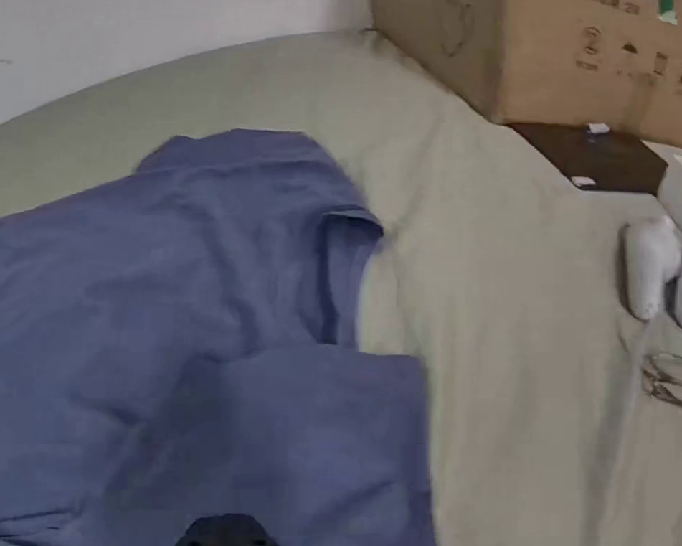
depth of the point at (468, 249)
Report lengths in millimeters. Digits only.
349
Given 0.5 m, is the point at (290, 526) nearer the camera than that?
Yes
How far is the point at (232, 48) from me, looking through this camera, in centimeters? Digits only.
87.9
